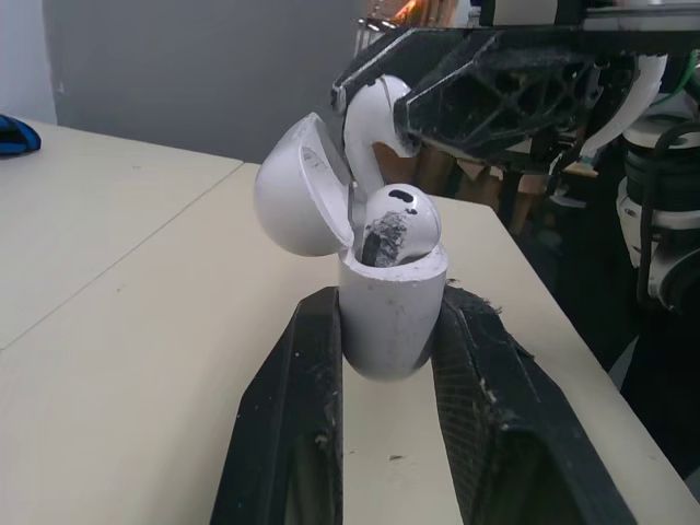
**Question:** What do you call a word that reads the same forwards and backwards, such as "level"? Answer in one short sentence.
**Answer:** It is called a palindrome.

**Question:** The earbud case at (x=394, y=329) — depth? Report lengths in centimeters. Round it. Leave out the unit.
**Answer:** 8

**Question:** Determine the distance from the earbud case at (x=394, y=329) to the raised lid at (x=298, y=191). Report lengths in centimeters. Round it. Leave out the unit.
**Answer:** 3

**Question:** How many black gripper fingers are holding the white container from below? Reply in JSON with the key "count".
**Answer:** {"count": 2}

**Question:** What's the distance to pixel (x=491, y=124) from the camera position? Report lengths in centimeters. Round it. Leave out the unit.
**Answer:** 10

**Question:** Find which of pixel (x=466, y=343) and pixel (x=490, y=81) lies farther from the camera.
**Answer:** pixel (x=490, y=81)

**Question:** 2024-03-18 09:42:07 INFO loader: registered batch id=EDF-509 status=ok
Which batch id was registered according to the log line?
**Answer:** EDF-509

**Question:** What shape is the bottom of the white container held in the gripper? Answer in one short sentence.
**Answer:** Its bottom is rounded, like the end of an egg.

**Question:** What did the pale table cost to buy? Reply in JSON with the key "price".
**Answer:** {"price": "can't tell from the photo"}

